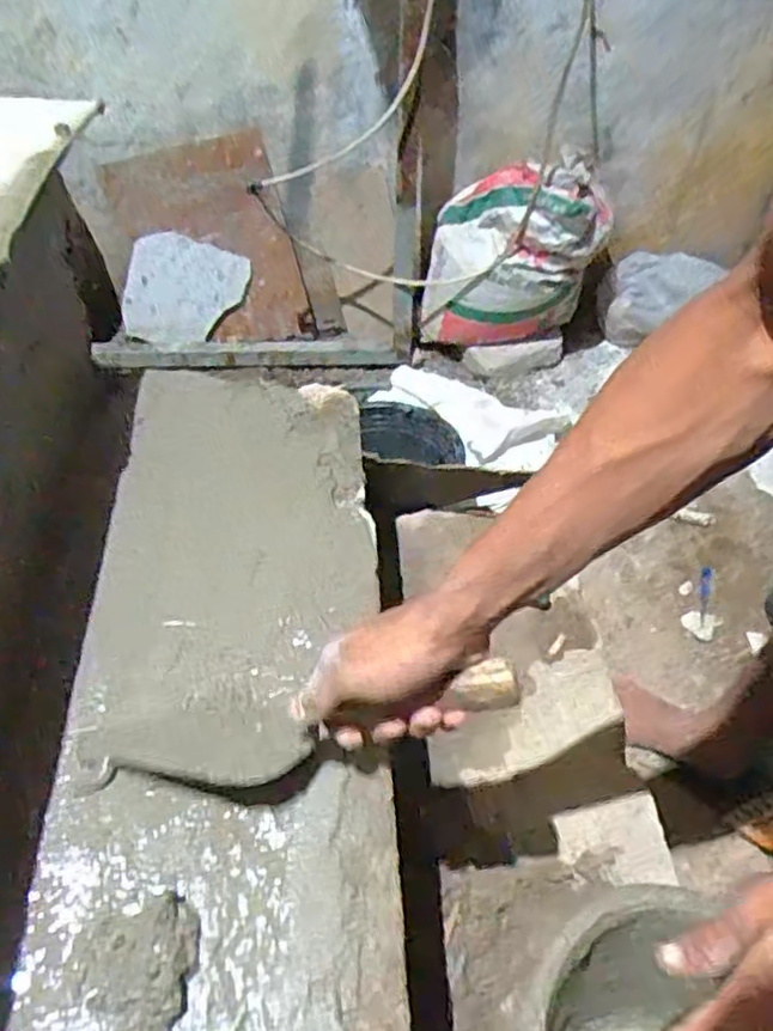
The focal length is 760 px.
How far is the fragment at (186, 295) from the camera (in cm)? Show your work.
Edge pixels: (123, 288), (249, 288)
Actual size ≈ 27.6 cm
Size in the image = 249 − 123 = 126 px
Distance = focal length × actual size ÷ size in the image = 760 × 27.6 ÷ 126 = 166.5 cm
